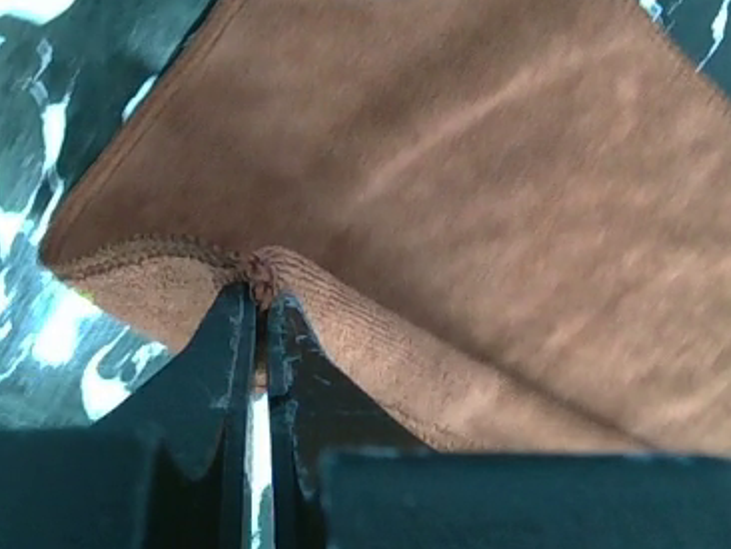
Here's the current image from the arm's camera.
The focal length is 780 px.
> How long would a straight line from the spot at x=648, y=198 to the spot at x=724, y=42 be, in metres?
0.058 metres
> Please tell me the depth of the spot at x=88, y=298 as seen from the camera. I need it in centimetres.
21.5 centimetres
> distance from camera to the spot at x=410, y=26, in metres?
0.229 metres
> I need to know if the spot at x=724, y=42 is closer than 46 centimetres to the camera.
yes
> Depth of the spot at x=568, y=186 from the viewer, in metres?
0.274 metres
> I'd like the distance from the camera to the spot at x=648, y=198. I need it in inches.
11.3 inches
